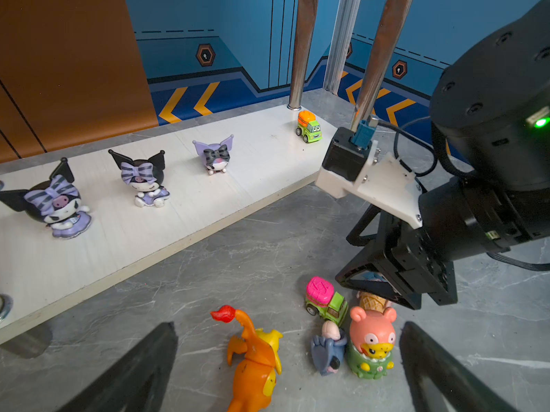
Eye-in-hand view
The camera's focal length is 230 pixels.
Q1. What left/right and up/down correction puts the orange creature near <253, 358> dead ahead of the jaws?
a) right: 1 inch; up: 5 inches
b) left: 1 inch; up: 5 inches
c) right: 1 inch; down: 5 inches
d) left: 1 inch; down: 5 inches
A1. d

